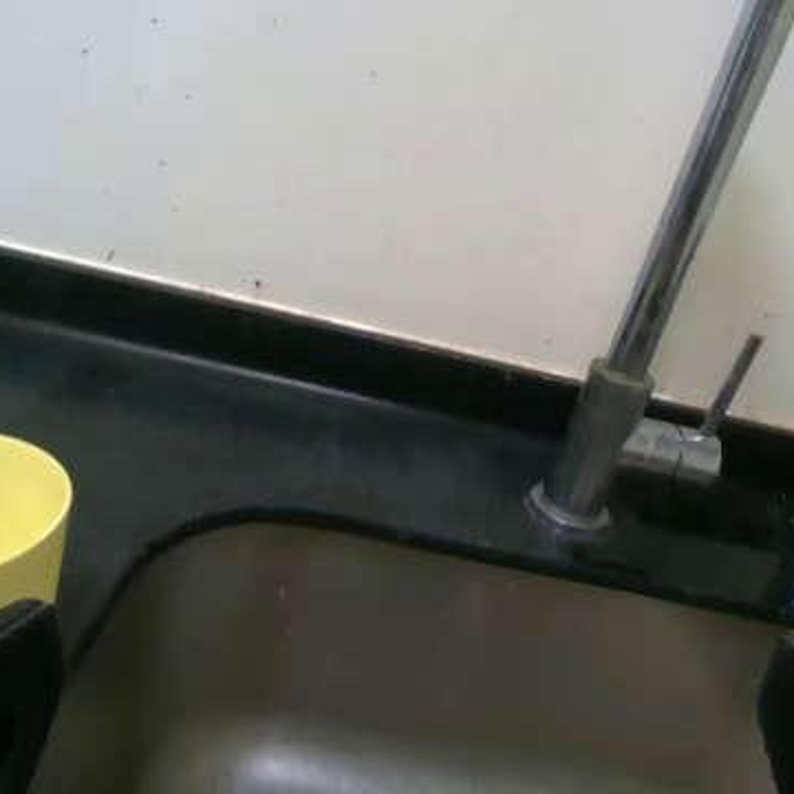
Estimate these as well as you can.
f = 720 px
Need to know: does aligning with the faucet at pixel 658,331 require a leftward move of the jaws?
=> No
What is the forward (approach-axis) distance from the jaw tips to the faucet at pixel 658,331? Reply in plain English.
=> For the fingertips to be even with the faucet at pixel 658,331, the arm must advance 29.5 cm.
